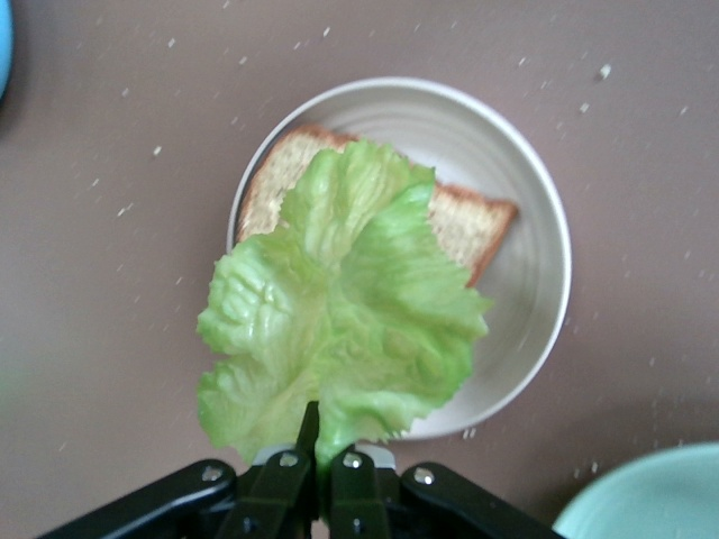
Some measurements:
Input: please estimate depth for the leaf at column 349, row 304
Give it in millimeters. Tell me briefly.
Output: The z-distance from the camera to the leaf at column 349, row 304 is 163 millimeters.
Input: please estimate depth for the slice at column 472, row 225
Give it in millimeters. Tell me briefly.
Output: The z-distance from the camera to the slice at column 472, row 225 is 219 millimeters.
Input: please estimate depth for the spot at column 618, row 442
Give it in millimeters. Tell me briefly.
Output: The z-distance from the camera to the spot at column 618, row 442 is 228 millimeters.
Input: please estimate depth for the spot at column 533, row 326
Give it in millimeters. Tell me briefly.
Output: The z-distance from the camera to the spot at column 533, row 326 is 220 millimeters.
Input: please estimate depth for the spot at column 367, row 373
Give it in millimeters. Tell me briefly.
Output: The z-distance from the camera to the spot at column 367, row 373 is 161 millimeters.
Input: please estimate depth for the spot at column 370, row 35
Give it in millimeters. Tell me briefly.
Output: The z-distance from the camera to the spot at column 370, row 35 is 247 millimeters.
